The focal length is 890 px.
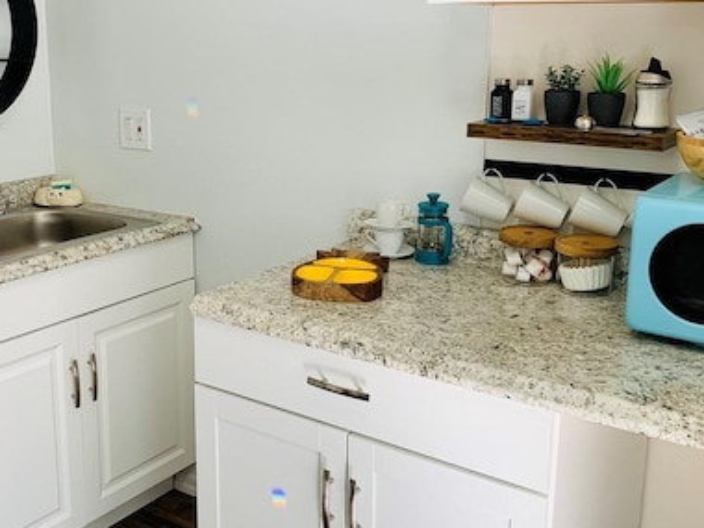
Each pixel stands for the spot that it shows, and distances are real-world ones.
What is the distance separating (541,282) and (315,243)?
679 millimetres

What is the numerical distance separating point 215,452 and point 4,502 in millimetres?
706

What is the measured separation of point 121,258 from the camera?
2401 mm

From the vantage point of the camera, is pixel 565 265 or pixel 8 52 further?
pixel 8 52

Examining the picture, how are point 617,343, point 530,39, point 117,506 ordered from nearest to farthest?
point 617,343 < point 530,39 < point 117,506

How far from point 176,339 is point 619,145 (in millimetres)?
1433

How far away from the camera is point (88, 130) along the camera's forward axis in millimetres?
2755

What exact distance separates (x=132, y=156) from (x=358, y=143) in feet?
2.64

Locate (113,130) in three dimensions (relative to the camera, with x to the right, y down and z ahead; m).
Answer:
(-0.74, -0.42, 2.70)

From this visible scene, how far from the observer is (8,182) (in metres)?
2.70

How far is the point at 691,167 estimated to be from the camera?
1.66 metres

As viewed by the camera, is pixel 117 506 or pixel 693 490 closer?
pixel 693 490

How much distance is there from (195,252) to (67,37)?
2.65ft

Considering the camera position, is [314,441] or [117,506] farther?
[117,506]

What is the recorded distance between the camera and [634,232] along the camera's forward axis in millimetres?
1596

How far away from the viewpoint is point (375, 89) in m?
2.22

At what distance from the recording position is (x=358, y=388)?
5.43 ft

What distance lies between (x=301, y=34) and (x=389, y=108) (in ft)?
1.07

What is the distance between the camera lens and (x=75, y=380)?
92.2 inches

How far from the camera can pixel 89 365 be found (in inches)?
93.7

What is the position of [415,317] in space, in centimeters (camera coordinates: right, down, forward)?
(12, 10, 173)

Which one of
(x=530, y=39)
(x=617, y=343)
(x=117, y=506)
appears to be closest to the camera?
(x=617, y=343)

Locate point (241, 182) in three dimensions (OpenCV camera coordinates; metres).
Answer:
(-0.31, -0.23, 2.49)
